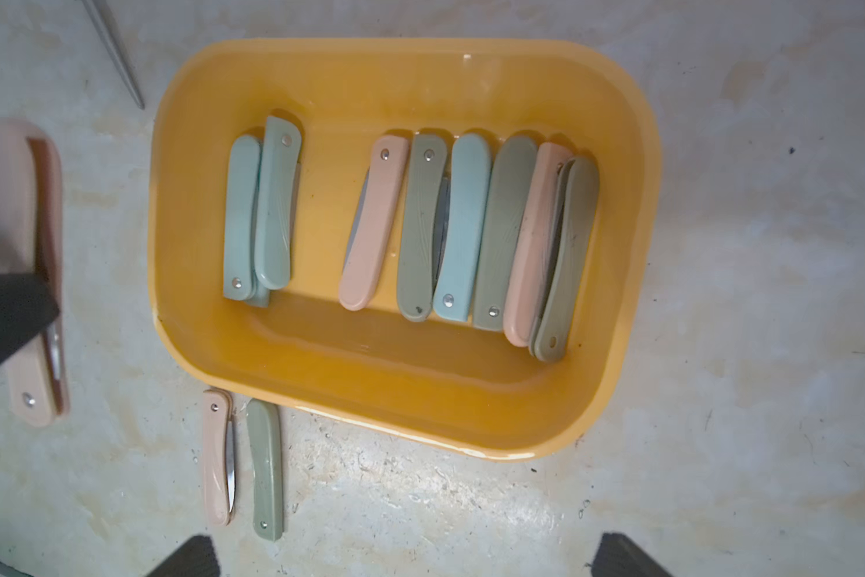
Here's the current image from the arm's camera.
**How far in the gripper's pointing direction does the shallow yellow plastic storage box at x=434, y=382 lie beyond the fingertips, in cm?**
13.2 centimetres forward.

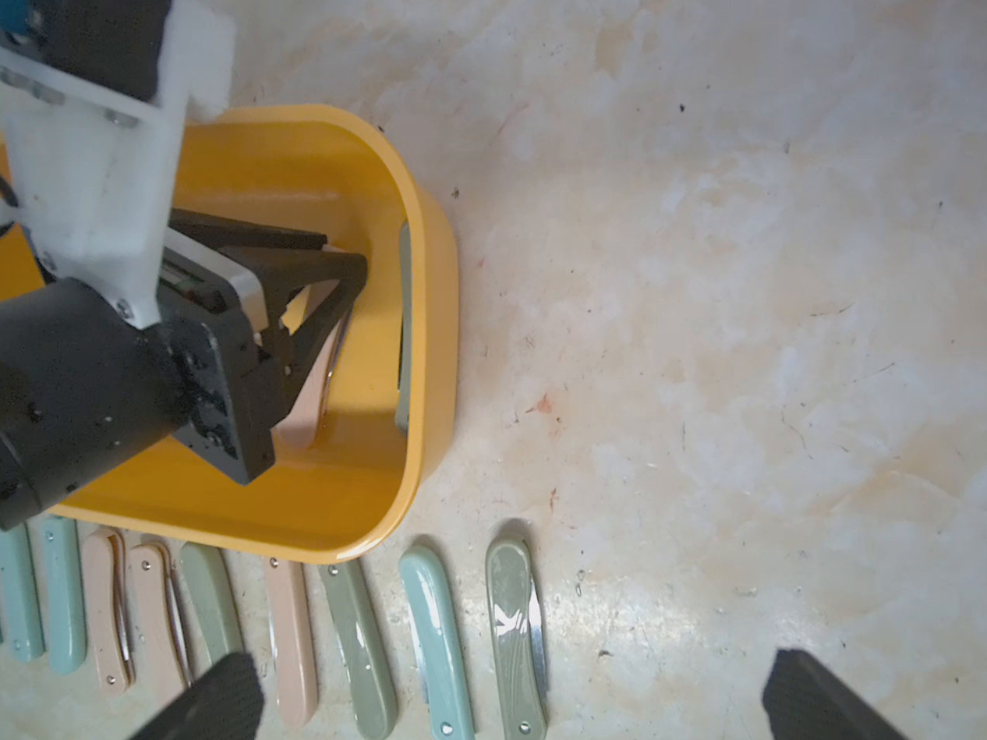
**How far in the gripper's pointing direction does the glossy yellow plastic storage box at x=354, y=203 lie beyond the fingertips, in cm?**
19.6 centimetres forward.

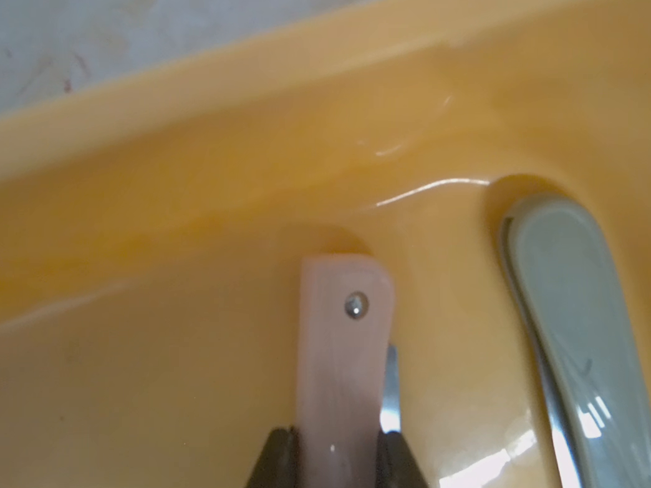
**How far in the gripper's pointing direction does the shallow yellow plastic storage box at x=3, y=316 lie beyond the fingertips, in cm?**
0.5 centimetres forward.

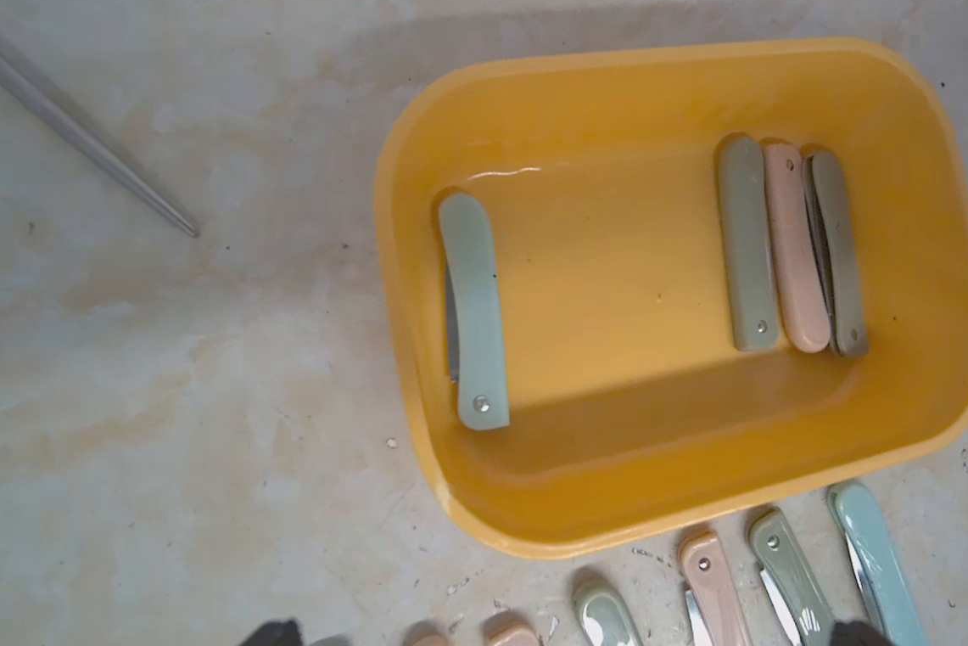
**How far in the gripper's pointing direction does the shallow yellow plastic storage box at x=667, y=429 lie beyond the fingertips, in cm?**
14.9 centimetres forward.

